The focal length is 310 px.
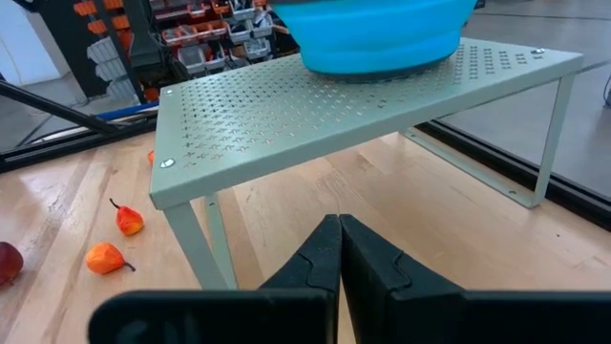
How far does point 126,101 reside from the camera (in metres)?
2.61

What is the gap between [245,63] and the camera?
2323 mm

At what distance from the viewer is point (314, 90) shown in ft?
0.85

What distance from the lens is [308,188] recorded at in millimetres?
403

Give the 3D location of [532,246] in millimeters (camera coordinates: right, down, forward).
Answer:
(204, 65, 276)

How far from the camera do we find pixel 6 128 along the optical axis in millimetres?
3541

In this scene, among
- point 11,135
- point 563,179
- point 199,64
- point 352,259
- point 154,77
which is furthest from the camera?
point 11,135

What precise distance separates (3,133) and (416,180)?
468.2 centimetres

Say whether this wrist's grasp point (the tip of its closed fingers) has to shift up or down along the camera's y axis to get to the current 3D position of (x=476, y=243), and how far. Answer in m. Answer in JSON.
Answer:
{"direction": "down", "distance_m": 0.047}

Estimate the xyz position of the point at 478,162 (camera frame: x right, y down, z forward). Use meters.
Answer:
(0.217, -0.014, 0.387)

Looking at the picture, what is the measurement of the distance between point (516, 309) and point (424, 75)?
9.56 inches

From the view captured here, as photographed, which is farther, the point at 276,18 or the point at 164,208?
the point at 276,18

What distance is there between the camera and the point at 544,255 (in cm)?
26.6

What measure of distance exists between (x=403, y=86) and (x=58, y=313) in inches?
14.94

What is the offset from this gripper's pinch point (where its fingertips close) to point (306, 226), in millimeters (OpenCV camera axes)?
(-10, 41, 234)

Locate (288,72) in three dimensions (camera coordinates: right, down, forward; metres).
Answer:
(-0.018, -0.105, 0.318)

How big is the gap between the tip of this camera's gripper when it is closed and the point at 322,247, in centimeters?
3.3

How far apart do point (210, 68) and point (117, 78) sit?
2.859ft

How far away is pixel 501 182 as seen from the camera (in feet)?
1.15

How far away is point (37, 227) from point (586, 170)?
2.23 metres

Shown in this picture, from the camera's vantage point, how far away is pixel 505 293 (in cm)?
3.5

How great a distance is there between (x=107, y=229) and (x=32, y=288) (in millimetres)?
92

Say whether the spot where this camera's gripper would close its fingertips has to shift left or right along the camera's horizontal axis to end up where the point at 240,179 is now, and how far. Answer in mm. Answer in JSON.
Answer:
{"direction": "left", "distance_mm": 49}

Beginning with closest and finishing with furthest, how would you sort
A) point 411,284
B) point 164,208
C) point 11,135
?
point 411,284, point 164,208, point 11,135

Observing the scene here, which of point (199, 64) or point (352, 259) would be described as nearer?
point (352, 259)

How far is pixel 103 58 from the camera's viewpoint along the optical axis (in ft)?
7.80

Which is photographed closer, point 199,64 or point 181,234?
point 181,234
